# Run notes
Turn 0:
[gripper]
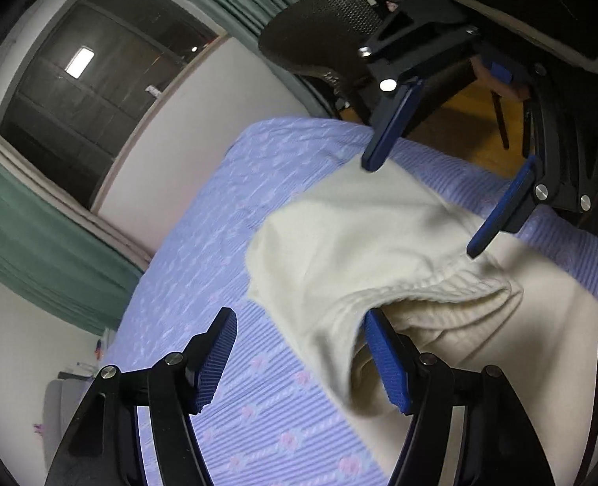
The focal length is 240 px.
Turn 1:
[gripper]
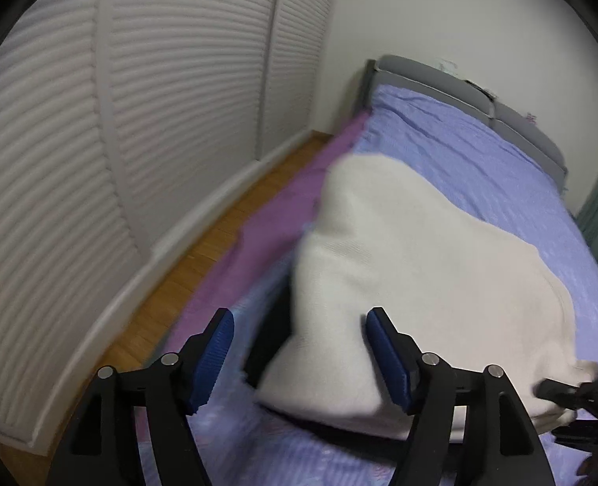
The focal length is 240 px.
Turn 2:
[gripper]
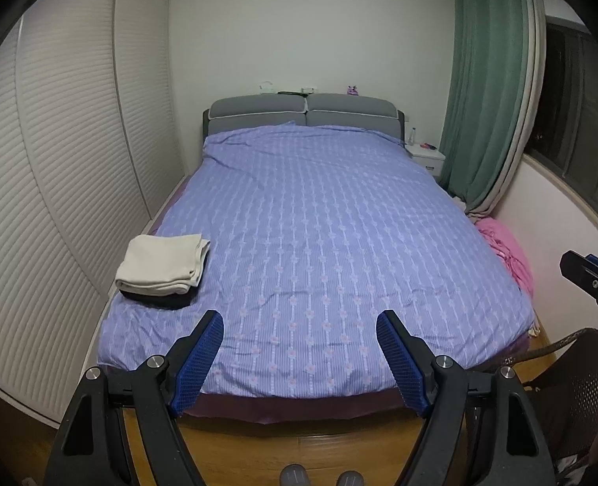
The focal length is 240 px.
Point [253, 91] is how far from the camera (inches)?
81 inches.

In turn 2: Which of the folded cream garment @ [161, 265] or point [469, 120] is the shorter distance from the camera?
The folded cream garment @ [161, 265].

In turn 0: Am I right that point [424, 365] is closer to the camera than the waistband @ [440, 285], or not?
Yes.

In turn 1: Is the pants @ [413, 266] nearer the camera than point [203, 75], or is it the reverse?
The pants @ [413, 266].

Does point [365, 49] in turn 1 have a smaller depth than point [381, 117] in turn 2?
Yes.

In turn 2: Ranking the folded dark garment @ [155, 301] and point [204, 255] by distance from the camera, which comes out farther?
Point [204, 255].

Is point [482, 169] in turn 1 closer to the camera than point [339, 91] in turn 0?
No.

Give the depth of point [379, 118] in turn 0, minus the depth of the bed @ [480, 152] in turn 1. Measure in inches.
-28 inches.

